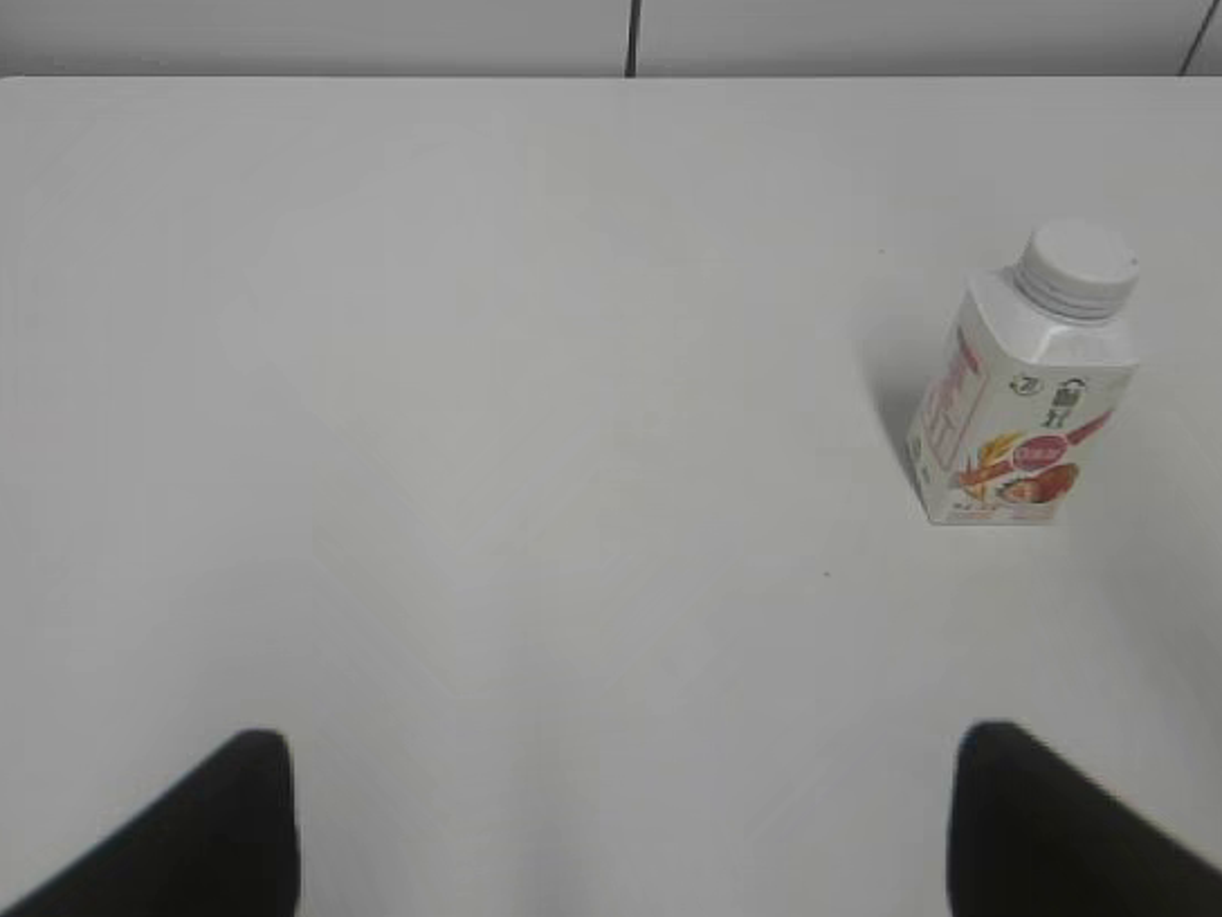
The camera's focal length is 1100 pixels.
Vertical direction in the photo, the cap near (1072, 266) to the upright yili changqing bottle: down.
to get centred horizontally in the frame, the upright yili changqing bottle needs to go left.
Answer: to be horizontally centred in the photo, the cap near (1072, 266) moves left.
